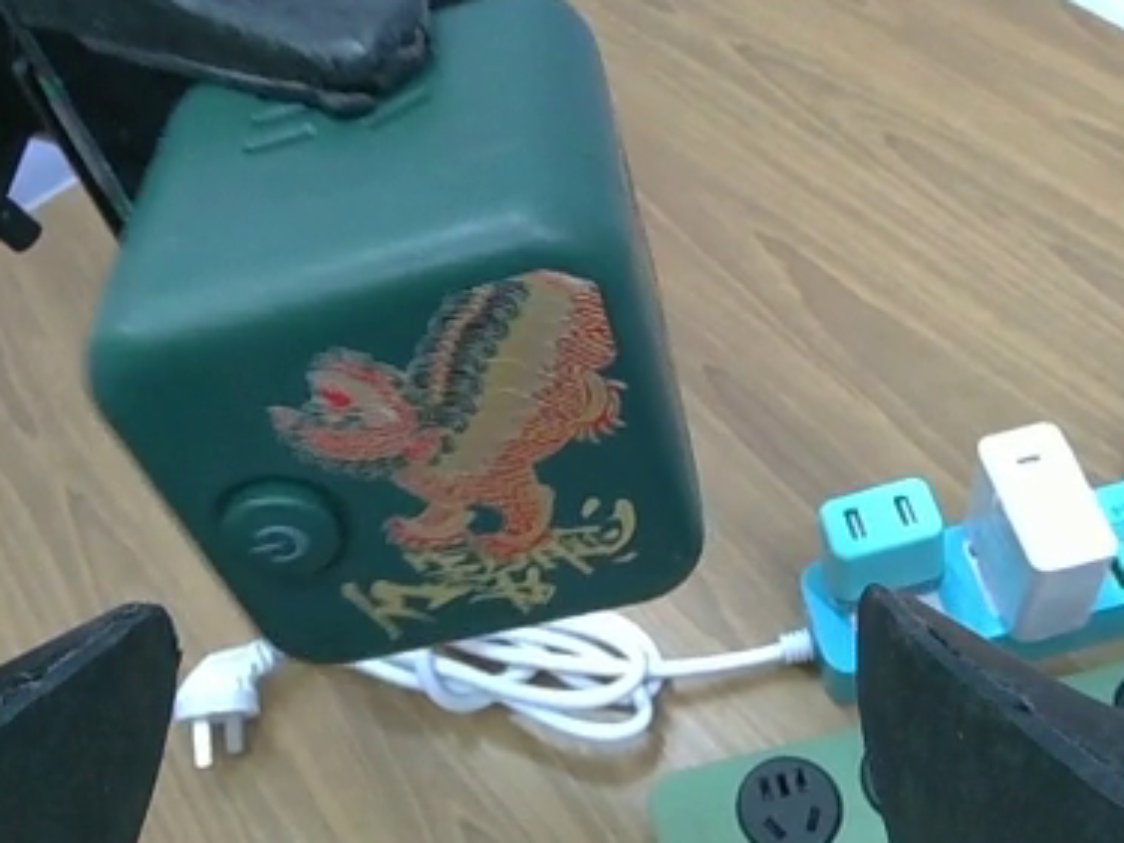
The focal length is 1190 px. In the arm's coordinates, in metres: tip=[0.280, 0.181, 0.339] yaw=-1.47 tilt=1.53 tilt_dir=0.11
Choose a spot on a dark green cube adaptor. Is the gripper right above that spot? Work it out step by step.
Dark green cube adaptor: at (384, 369)
Where the gripper would land: (511, 621)
Gap right in the picture ≈ -0.003 m
Gap up in the picture ≈ 0.003 m
Picture right, in the arm's axes = (cos(yaw), sin(yaw)) = (cos(-1.47), sin(-1.47)) = (0.101, -0.995)
Picture up, in the arm's axes = (-sin(yaw), cos(yaw)) = (0.995, 0.101)
Move = gap right × picture right + gap up × picture up = -0.003 × (0.101, -0.995) + 0.003 × (0.995, 0.101) = (0.003, 0.003) m
New position = tip + move = (0.280, 0.181) + (0.003, 0.003) = (0.283, 0.184) m
Length of the move = √(0.003² + 0.003²) = 0.004 m
Lined up (within 0.02 m)? 0.004 < 0.02, so yes
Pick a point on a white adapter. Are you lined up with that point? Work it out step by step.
White adapter: at (1041, 536)
Where the gripper would land: (511, 621)
Gap right in the picture ≈ 0.124 m
Gap up in the picture ≈ 0.142 m
Picture right, in the arm's axes = (cos(yaw), sin(yaw)) = (cos(-1.47), sin(-1.47)) = (0.101, -0.995)
Picture up, in the arm's axes = (-sin(yaw), cos(yaw)) = (0.995, 0.101)
Move = gap right × picture right + gap up × picture up = 0.124 × (0.101, -0.995) + 0.142 × (0.995, 0.101) = (0.154, -0.109) m
New position = tip + move = (0.280, 0.181) + (0.154, -0.109) = (0.434, 0.072) m
Length of the move = √(0.154² + (-0.109)²) = 0.189 m
Lined up (within 0.02 m)? 0.189 ≥ 0.02, so no
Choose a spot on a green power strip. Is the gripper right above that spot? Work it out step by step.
Green power strip: at (769, 826)
Where the gripper would land: (511, 621)
Gap right in the picture ≈ 0.025 m
Gap up in the picture ≈ 0.075 m, after correcting for the viewing angle (in raw pixels, the point is below the landing spot)
Picture right, in the arm's axes = (cos(yaw), sin(yaw)) = (cos(-1.47), sin(-1.47)) = (0.101, -0.995)
Picture up, in the arm's axes = (-sin(yaw), cos(yaw)) = (0.995, 0.101)
Move = gap right × picture right + gap up × picture up = 0.025 × (0.101, -0.995) + 0.075 × (0.995, 0.101) = (0.077, -0.017) m
New position = tip + move = (0.280, 0.181) + (0.077, -0.017) = (0.357, 0.164) m
Length of the move = √(0.077² + (-0.017)²) = 0.079 m
Lined up (within 0.02 m)? 0.079 ≥ 0.02, so no
